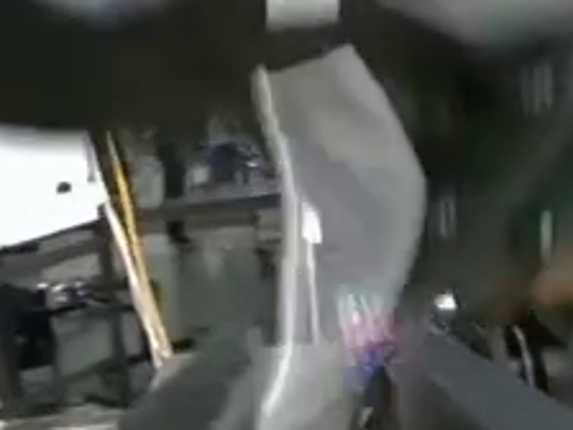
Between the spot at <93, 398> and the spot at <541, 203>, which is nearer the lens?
spot at <541, 203>
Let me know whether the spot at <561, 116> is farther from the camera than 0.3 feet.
Yes.
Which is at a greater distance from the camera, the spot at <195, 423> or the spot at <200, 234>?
spot at <200, 234>
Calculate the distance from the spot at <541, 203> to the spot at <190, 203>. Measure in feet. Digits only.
12
